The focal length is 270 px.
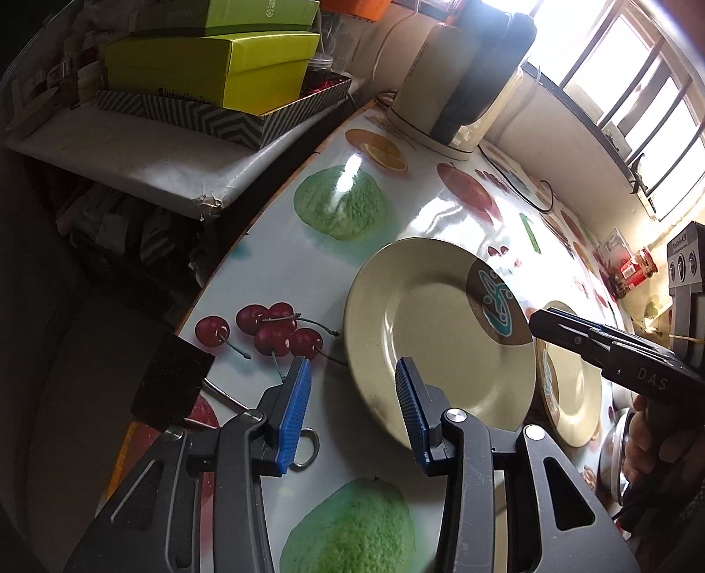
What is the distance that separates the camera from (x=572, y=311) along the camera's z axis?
22.5 centimetres

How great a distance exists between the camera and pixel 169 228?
36.6cm

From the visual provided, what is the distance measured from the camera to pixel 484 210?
0.280 meters

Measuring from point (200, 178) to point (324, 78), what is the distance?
0.816 feet

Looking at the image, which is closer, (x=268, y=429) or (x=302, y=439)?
(x=268, y=429)

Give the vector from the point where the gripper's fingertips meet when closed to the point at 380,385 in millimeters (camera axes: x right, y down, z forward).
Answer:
(16, 11, 1)

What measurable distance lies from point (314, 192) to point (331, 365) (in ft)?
0.432

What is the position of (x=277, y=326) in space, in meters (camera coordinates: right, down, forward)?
(-0.040, 0.017, 0.144)

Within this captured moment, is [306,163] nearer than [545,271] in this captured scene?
Yes

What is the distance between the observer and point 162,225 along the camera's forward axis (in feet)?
1.216

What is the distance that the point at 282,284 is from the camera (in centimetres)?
15.6

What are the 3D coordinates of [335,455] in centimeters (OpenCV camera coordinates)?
(-0.8, 8.1, 12.1)

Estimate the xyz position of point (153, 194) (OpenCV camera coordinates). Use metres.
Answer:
(-0.157, -0.081, 0.163)

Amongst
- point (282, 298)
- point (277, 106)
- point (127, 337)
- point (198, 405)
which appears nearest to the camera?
point (198, 405)

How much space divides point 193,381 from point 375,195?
0.641ft

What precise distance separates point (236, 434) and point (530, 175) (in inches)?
26.46

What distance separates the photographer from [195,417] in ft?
0.353

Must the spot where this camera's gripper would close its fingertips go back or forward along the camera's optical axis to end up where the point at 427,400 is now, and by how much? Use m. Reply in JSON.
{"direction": "back", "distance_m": 0.046}

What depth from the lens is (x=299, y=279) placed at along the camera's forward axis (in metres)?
0.162

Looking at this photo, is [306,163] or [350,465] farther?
[306,163]

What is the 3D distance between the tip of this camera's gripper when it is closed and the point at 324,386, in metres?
0.020

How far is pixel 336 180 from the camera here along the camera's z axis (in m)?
0.214

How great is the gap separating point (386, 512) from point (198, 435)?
0.357ft

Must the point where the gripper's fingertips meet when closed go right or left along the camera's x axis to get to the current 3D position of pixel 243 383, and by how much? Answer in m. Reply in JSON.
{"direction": "left", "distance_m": 0.054}

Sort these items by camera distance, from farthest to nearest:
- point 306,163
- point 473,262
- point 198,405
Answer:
point 306,163, point 473,262, point 198,405

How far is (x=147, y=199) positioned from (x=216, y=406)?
17.4 centimetres

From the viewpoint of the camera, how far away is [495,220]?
0.278 metres
